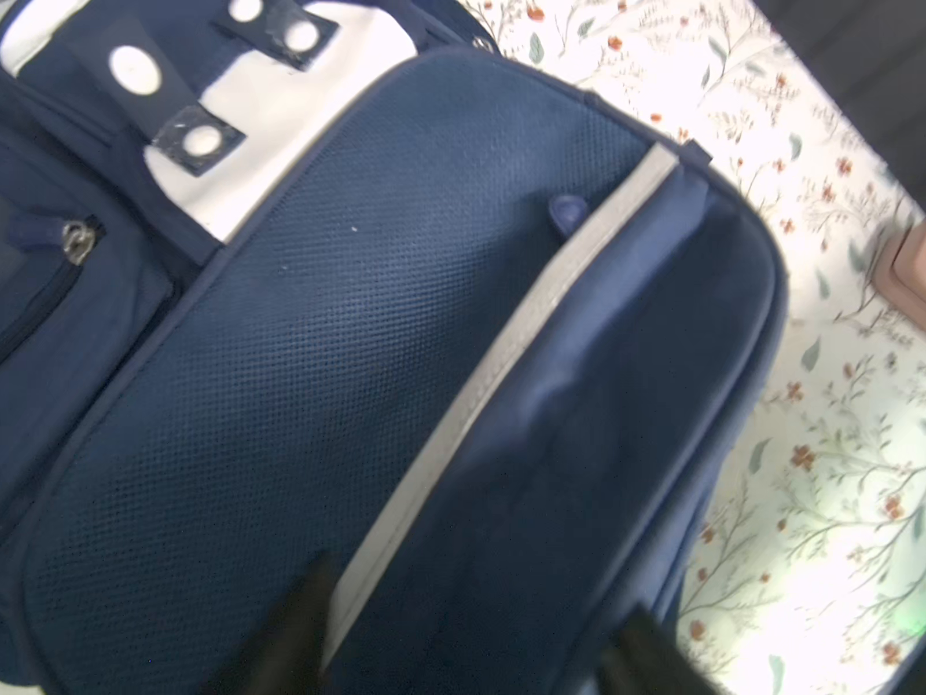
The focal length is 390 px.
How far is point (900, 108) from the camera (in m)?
0.371
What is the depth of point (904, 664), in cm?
26.8
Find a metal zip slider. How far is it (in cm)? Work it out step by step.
Pixel: (80, 235)
Opposite edges: (79, 221), (79, 265)
Size in pixels = 265 − 221 = 44 px
True size ≈ 1.6 cm
Distance from the camera = focal length × true size ÷ size in pixels = 390 × 1.6 ÷ 44 = 14.2 cm
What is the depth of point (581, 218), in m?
0.116
